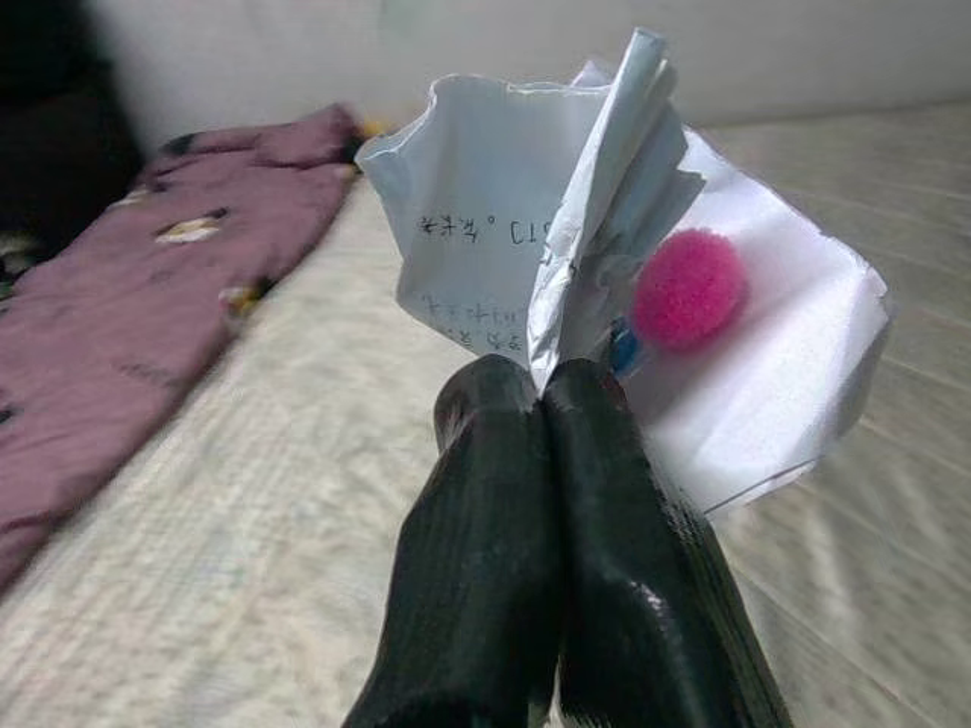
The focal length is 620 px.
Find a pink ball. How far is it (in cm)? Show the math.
Position in the image: (689, 291)
Edge pixels: (668, 347), (711, 231)
Apparent size = √((711 − 668)² + (347 − 231)²) = 124 px
Physical size ≈ 2.3 cm
Distance = focal length × physical size ÷ apparent size = 620 × 2.3 ÷ 124 = 11.5 cm
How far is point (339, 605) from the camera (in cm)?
45.3
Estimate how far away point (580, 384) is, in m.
0.087
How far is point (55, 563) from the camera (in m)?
0.537
